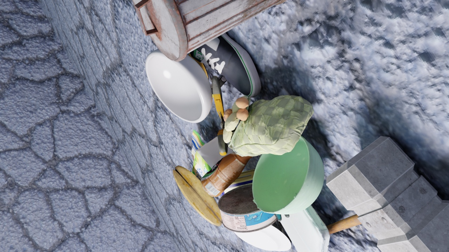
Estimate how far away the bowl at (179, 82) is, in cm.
69.2
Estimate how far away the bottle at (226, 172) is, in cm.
73.9
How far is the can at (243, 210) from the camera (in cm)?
70.5
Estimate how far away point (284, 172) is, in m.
0.54
